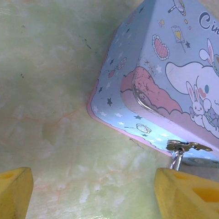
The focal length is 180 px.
in gripper frame, up/down to the tin at pixel (182, 91)? Say it as you would aloud.
Up two centimetres
Tell me whether the tin at pixel (182, 91) is left or right of the end effector.
Right
How far does the tin at pixel (182, 91) lie from the point of view of this shot? Say it as you would aloud.
Fourteen centimetres
